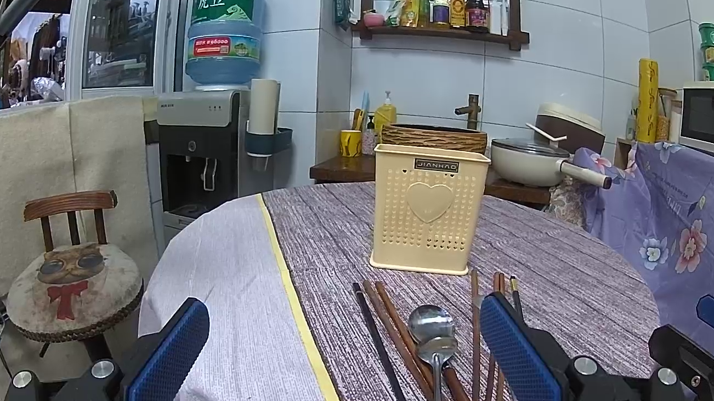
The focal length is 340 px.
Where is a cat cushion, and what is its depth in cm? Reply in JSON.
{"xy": [78, 289], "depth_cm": 46.2}
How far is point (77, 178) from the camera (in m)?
0.72
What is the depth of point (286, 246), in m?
0.48
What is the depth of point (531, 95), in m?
1.24
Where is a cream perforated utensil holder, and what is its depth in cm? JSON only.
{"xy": [429, 190], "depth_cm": 39.3}
